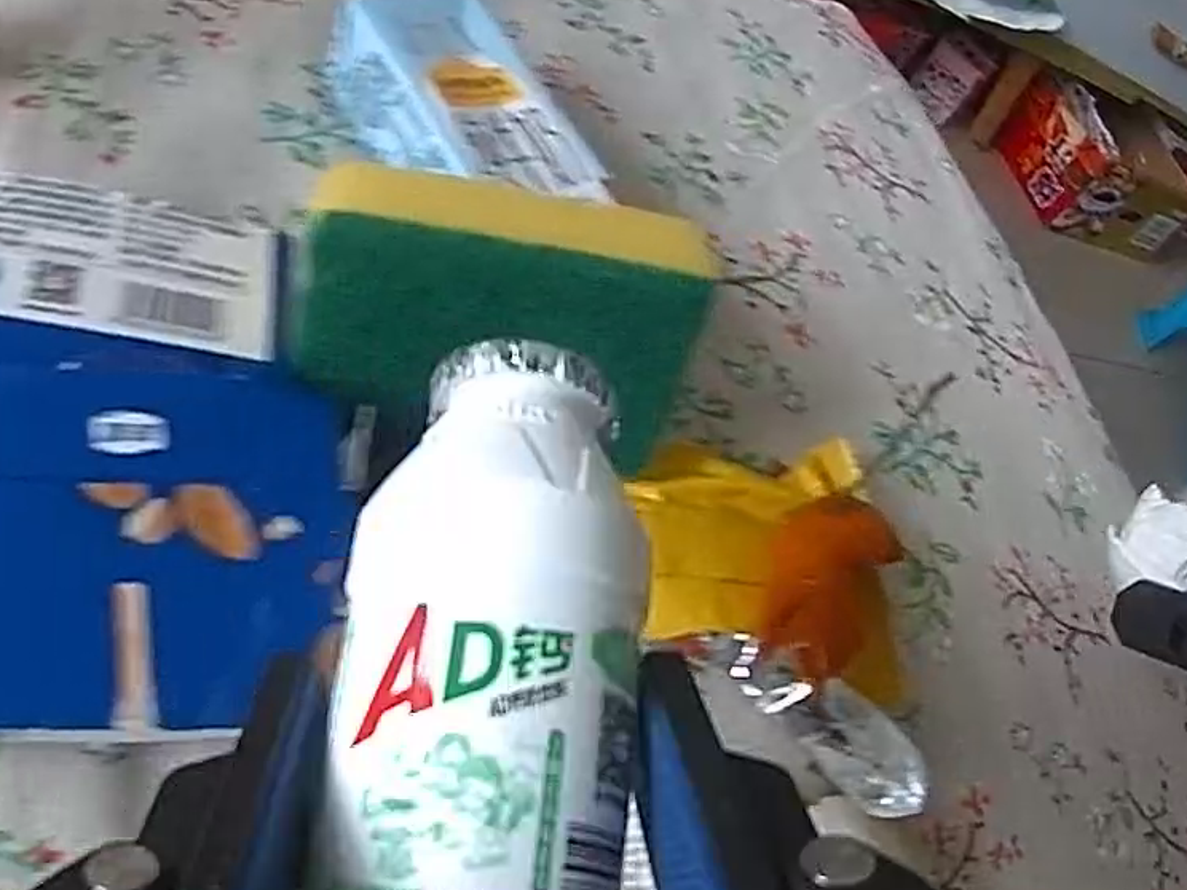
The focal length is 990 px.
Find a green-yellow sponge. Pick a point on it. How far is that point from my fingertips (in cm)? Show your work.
Where the fingertips would meet: pixel (470, 694), depth ≈ 13.1 cm
Green-yellow sponge: pixel (415, 265), depth ≈ 19.7 cm
Forward = object depth − fingertip depth = 19.7 − 13.1 = 6.6 cm
Right of the fingertips ≈ -1.1 cm
Down from the fingertips ≈ -7.0 cm
Total distance = √(forward² + right² + down²) = √(6.6² + (-1.1)² + (-7.0)²) = 9.7 cm
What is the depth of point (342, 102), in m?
0.286
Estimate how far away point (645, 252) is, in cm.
20.1
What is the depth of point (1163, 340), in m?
1.014
